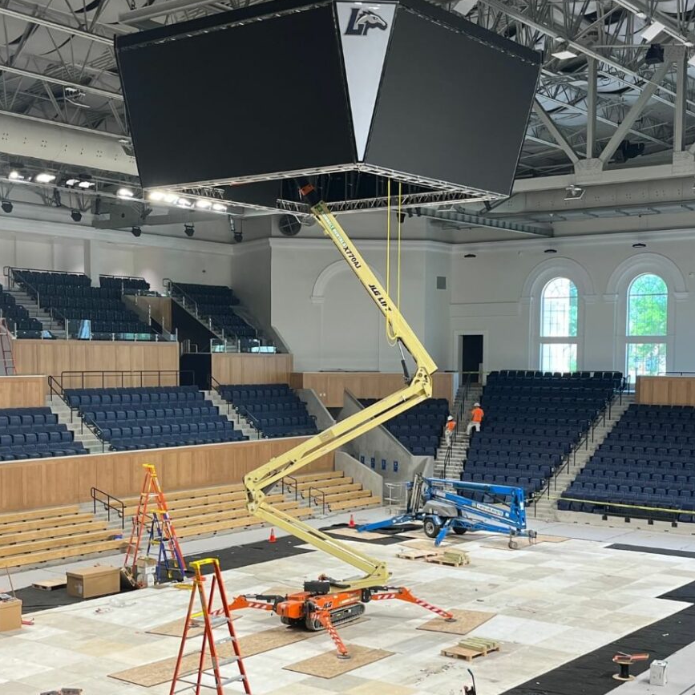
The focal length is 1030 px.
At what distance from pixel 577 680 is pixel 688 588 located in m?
8.36

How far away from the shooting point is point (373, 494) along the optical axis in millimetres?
37858

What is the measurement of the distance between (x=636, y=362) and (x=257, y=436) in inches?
632

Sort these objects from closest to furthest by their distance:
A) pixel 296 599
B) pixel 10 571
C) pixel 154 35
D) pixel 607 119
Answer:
1. pixel 154 35
2. pixel 296 599
3. pixel 10 571
4. pixel 607 119

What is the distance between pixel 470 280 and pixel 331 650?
96.7 feet

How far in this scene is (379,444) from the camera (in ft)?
131

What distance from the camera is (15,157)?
3550 centimetres

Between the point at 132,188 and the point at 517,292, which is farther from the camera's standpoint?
the point at 517,292

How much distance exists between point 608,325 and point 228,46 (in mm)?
29898

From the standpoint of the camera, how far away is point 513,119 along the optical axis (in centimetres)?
1806

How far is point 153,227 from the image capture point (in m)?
45.4

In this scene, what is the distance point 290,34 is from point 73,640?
39.4 feet

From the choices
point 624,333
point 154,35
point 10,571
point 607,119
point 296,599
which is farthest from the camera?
point 624,333

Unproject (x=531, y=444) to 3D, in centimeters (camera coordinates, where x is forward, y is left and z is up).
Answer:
(3983, -707, -374)

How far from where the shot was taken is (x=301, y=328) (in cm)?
4393

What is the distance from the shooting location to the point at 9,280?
1564 inches

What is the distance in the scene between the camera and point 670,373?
4108cm

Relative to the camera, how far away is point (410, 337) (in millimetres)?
20137

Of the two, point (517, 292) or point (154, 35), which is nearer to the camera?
point (154, 35)

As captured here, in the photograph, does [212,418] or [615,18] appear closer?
[615,18]

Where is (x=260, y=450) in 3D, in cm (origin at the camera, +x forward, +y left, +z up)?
(3619, 307, -361)

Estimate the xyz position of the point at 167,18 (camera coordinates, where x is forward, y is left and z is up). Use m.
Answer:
(22.22, 3.88, 7.09)

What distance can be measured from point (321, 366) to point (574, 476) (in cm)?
1200
